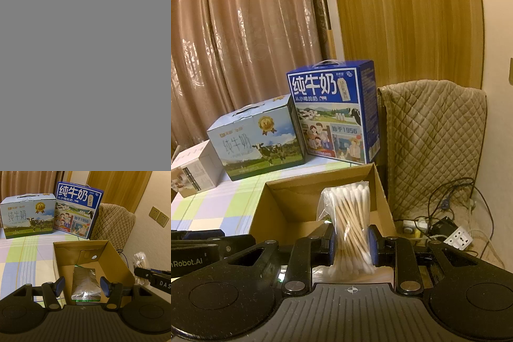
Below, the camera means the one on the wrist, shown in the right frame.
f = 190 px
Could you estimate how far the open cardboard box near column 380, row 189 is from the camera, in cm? 31.3 centimeters from the camera.
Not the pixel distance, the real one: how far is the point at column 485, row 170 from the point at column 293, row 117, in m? That's roughly 0.719 meters.
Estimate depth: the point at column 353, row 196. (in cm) Maybe 14.3 centimeters.
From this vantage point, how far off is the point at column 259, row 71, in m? Looks like 1.188 meters.
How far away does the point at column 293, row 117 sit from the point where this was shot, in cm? It's about 51.9 centimeters away.
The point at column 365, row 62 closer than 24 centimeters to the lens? no
